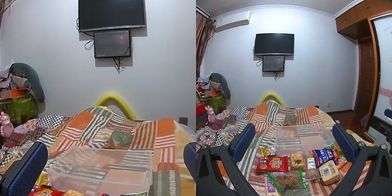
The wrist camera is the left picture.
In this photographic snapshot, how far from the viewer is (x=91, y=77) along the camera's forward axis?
1.853 metres

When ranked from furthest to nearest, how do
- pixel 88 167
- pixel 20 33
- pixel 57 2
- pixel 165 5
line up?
pixel 20 33 → pixel 57 2 → pixel 165 5 → pixel 88 167

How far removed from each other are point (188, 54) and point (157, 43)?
36.9 centimetres

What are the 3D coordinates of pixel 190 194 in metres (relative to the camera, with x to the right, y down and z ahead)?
(0.228, 0.247, 0.306)

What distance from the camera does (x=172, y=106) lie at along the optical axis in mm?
1701

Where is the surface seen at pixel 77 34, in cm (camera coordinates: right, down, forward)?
(-24.4, -74.1, 177.8)

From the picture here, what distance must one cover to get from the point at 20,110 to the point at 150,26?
1722mm

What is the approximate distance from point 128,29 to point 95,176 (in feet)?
4.957

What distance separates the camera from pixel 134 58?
1687 millimetres

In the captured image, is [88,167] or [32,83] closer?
[88,167]

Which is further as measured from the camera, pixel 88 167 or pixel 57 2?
pixel 57 2

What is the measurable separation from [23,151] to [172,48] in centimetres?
166.9

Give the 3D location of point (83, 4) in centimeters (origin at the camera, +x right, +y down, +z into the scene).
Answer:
(-19.4, -106.2, 161.5)

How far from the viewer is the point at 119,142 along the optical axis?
77.0cm

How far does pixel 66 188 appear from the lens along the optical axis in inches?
14.30

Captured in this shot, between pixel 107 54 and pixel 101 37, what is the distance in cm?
19.4

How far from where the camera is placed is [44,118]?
4.404ft

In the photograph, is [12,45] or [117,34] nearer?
[117,34]

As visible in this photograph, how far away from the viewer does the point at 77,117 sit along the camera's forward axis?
1.047 metres

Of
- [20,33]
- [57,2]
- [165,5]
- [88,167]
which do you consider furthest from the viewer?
[20,33]

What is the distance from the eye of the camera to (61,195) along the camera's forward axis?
0.343 meters

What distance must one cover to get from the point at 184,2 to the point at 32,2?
6.396ft

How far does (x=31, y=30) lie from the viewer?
75.21 inches
